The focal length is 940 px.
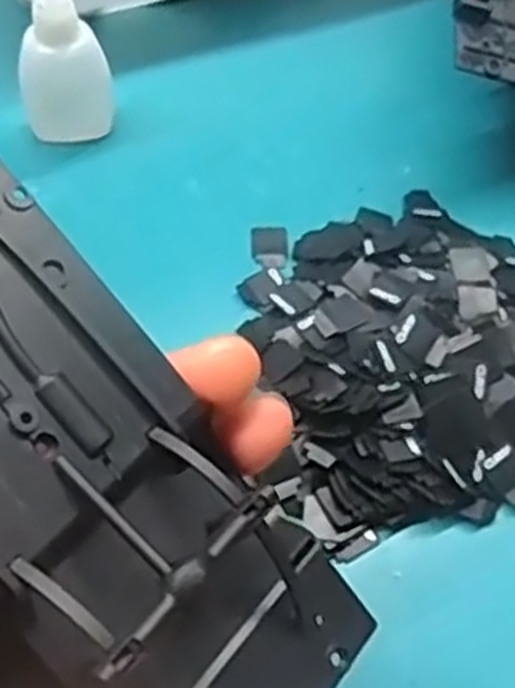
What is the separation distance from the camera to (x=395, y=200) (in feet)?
1.22

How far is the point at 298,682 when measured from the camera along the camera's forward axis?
20.3 centimetres

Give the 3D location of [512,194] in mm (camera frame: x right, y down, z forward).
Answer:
(102, -60, 382)

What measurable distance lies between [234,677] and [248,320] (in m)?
0.17

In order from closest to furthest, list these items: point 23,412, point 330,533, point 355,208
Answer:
point 23,412
point 330,533
point 355,208

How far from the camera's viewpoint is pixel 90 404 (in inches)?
7.52

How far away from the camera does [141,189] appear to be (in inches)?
14.81

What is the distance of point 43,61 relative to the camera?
0.35 m

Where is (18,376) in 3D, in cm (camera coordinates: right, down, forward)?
(-4.7, 0.7, 18.4)

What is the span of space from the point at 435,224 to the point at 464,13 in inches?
2.99

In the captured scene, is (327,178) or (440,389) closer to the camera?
(440,389)

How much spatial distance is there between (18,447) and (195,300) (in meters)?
0.18

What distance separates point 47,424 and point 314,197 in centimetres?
21.1

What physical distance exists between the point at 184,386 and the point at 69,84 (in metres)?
0.20

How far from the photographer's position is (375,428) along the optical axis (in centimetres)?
31.0

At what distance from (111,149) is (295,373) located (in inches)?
5.29

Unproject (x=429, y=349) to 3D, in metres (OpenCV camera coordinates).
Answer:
(0.057, 0.002, 0.319)

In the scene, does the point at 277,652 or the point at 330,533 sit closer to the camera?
the point at 277,652

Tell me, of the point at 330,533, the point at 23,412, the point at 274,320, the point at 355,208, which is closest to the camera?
the point at 23,412

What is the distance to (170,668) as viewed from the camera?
7.40 inches

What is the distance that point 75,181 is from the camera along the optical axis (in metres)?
0.38

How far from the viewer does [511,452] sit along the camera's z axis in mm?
314
